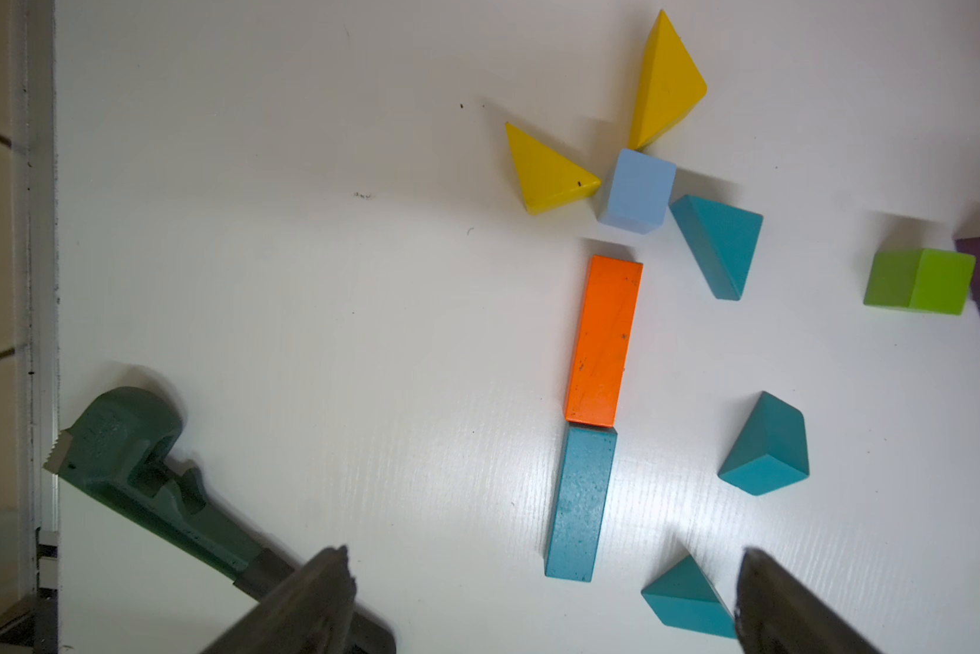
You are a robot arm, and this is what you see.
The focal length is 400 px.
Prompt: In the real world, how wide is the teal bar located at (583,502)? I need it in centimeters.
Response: roughly 3 cm

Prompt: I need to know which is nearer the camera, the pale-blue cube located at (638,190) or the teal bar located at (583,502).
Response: the pale-blue cube

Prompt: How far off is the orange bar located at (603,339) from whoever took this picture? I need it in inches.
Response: roughly 9 in

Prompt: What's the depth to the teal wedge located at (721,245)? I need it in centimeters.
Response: roughly 20 cm

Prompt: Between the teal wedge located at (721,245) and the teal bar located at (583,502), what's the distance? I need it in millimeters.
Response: roughly 154 mm

